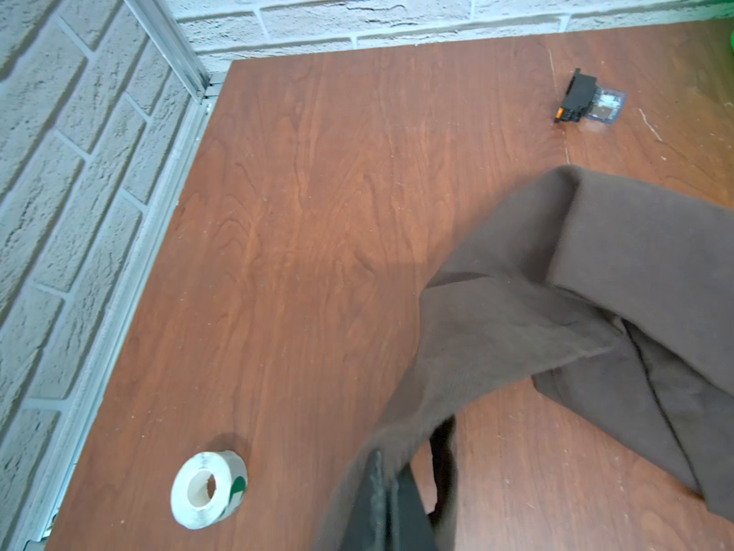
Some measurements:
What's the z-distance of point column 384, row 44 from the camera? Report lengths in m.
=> 0.512 m, roughly.
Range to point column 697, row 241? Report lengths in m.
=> Its depth is about 0.226 m.
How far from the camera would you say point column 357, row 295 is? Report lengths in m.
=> 0.344 m, roughly.
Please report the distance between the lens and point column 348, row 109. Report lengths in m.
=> Estimated at 0.469 m.
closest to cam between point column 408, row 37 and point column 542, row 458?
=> I'd say point column 542, row 458.
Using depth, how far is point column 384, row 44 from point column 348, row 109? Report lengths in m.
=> Somewhere around 0.139 m.
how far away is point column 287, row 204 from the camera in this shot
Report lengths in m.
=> It's about 0.415 m away.
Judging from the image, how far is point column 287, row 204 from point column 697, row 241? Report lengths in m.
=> Around 0.413 m.
